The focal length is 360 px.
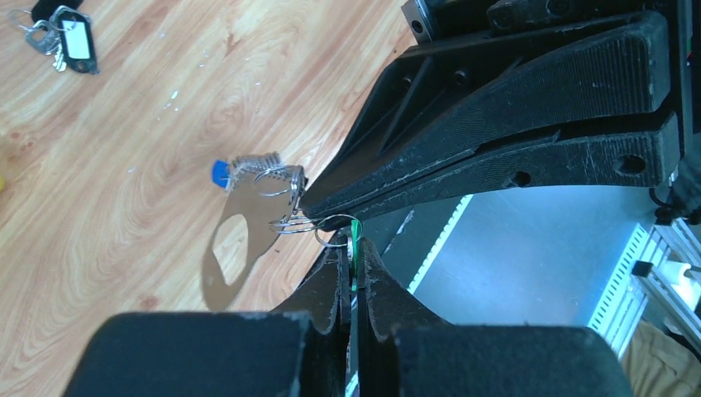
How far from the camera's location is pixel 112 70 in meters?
0.311

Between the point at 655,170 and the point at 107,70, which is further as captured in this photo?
the point at 107,70

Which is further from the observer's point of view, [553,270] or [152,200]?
[553,270]

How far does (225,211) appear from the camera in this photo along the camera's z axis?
0.356 meters

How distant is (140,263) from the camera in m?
0.329

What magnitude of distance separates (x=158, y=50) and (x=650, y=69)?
14.35 inches

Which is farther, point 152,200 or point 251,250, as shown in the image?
point 251,250

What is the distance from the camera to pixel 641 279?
63.2 centimetres

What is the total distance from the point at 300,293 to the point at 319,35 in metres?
0.359

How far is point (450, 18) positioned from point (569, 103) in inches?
2.63

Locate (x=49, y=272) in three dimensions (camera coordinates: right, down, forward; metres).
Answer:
(-0.263, 0.061, 0.302)

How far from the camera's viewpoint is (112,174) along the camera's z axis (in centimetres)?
31.6

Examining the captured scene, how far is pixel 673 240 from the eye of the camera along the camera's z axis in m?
0.669

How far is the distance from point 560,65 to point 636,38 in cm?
1.6

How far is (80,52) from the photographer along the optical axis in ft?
0.967

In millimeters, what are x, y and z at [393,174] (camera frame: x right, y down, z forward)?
(13, -10, 128)

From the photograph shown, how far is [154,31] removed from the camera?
12.68 inches

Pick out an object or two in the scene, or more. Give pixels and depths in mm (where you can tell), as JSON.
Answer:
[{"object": "keyring", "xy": [296, 184]}, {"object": "small blue plastic tag", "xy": [219, 173], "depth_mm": 352}]
